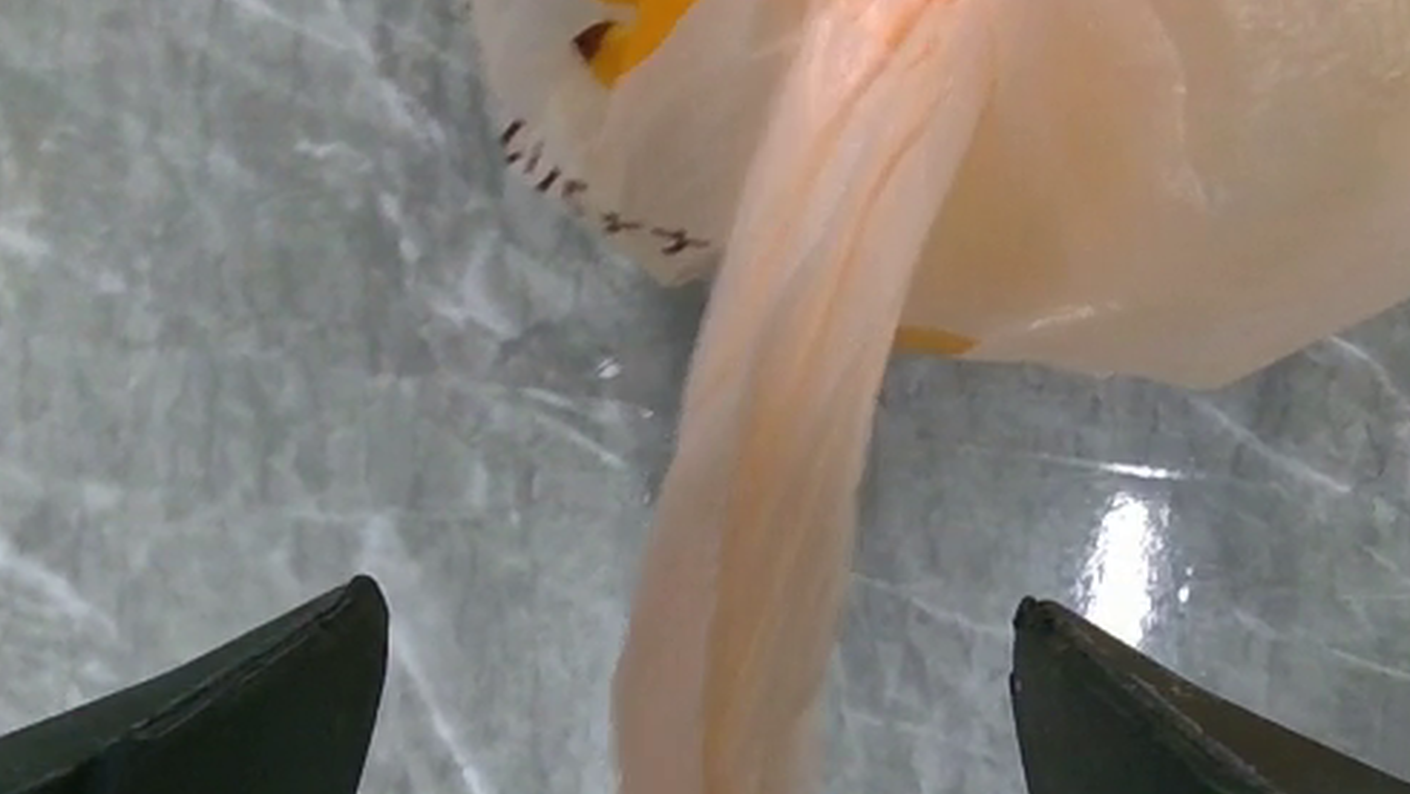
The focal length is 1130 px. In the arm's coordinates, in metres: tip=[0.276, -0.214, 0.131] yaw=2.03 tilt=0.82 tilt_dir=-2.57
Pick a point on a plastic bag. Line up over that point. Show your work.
Plastic bag: pixel (1152, 84)
Going straight down, the gripper lands at: (778, 527)
Gap right in the image ≈ 0.060 m
Gap up in the image ≈ 0.073 m
Image right, in the arm's axes = (cos(yaw), sin(yaw)) = (cos(2.03), sin(2.03)) = (-0.443, 0.896)
Image up, in the arm's axes = (-sin(yaw), cos(yaw)) = (-0.896, -0.443)
Move = gap right × image right + gap up × image up = 0.060 × (-0.443, 0.896) + 0.073 × (-0.896, -0.443) = (-0.092, 0.021) m
Goal = tip + move = (0.276, -0.214) + (-0.092, 0.021) = (0.184, -0.193) m
Distance to move = √((-0.092)² + 0.021²) = 0.094 m
Lined up already (within 0.02 m)? 0.094 ≥ 0.02, so no
